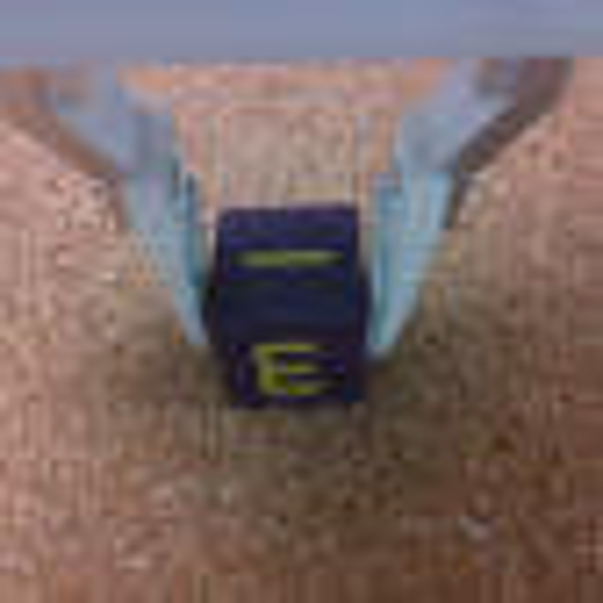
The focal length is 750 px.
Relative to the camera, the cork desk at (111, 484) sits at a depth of 18.3 cm.
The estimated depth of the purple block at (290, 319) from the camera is 16.7 cm.
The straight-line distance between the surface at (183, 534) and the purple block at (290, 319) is 5.6 cm.
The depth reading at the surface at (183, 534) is 17.5 cm.
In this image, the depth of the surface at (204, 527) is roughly 17.6 cm.
